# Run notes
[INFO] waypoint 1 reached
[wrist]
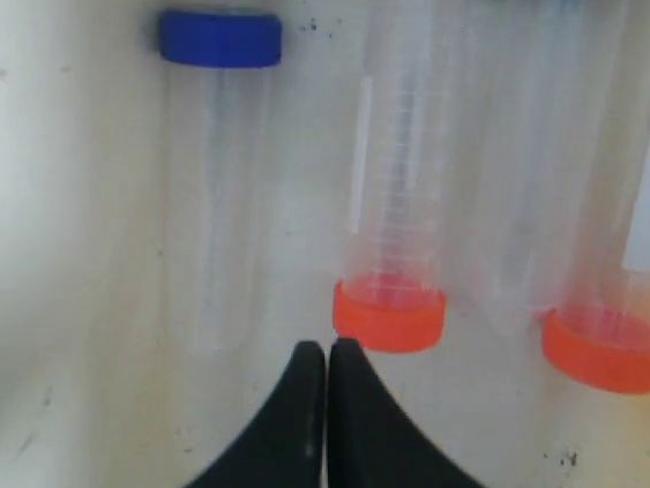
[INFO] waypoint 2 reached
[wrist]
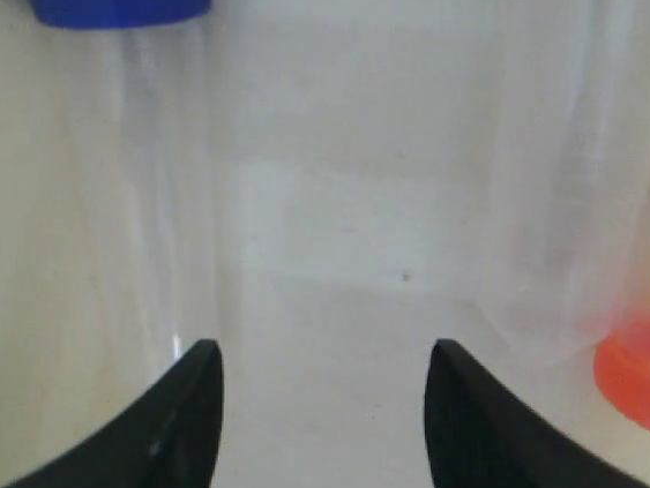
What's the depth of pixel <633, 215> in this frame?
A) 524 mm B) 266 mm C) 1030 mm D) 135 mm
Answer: D
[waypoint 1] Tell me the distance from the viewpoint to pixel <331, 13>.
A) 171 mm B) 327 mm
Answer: A
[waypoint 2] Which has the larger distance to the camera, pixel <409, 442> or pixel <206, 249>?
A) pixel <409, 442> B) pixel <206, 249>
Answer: A
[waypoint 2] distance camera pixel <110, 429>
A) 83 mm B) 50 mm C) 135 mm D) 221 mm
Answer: A
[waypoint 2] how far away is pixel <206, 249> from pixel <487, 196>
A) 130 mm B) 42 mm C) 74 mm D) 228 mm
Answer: C
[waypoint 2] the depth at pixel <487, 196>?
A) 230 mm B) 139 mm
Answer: B
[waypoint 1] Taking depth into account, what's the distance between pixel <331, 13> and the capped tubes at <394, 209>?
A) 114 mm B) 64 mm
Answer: B
